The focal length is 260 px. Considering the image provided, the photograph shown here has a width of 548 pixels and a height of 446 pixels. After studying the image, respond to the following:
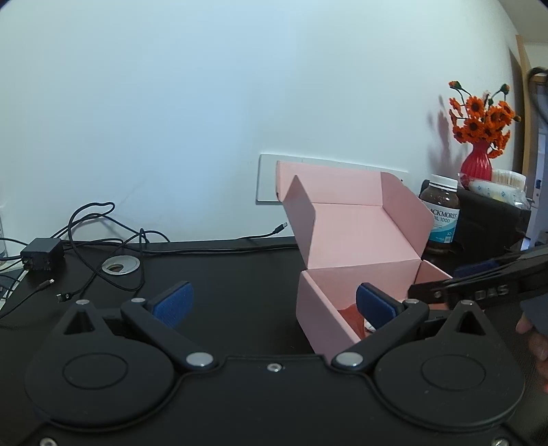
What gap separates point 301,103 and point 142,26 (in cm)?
34.5

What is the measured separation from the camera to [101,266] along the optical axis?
11.68 inches

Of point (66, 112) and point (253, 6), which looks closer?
point (66, 112)

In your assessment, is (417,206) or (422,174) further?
(422,174)

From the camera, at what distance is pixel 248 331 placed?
234mm

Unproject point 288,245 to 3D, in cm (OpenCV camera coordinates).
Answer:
(2.5, 3.9, 45.1)

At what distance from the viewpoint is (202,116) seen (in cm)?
40.1

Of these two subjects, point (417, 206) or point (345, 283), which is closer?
point (345, 283)

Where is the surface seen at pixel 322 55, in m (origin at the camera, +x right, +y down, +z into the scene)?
(0.100, -0.350, 0.447)

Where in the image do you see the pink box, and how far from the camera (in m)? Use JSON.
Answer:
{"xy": [363, 247], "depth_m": 0.288}

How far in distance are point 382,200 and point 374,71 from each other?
14.23 inches

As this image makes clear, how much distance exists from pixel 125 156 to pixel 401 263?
0.444 metres

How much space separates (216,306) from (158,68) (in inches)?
15.25

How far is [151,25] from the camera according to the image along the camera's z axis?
0.313 m

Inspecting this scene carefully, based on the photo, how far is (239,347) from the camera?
21.1cm

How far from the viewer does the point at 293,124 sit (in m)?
0.467

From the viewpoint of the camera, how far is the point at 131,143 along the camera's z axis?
368mm

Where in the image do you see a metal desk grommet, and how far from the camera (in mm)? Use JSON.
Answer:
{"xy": [120, 266], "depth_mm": 307}

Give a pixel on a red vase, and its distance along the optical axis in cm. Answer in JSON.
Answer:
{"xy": [477, 163], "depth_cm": 55.8}

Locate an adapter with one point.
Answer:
[43, 254]

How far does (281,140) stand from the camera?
46.7 centimetres
